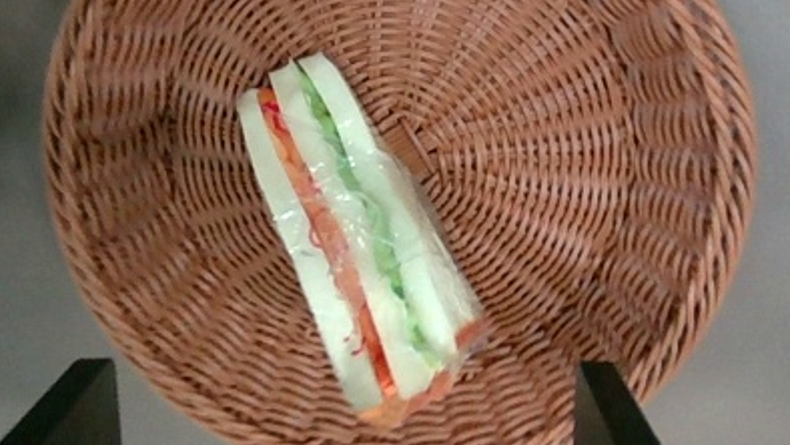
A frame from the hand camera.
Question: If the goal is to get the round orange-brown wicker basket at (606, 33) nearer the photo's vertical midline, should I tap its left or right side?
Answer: right

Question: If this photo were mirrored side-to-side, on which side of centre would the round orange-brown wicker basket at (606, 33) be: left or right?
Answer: left

